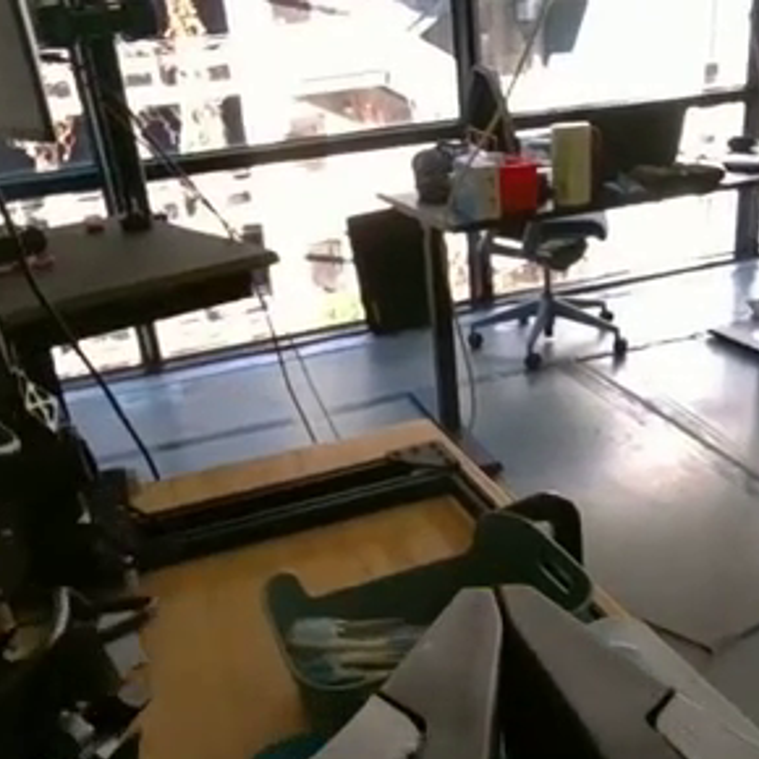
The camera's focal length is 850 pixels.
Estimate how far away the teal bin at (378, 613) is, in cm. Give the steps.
True size: about 20.4 cm
Opposite edges: (289, 661), (550, 539)
Apparent size = sqrt((550 - 289)^2 + (661 - 539)^2) = 288 px
Depth = focal length * true size / apparent size = 850 * 20.4 / 288 = 60.2 cm
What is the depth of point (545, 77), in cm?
376.6
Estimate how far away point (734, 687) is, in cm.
179.0
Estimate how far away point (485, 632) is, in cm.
8.9
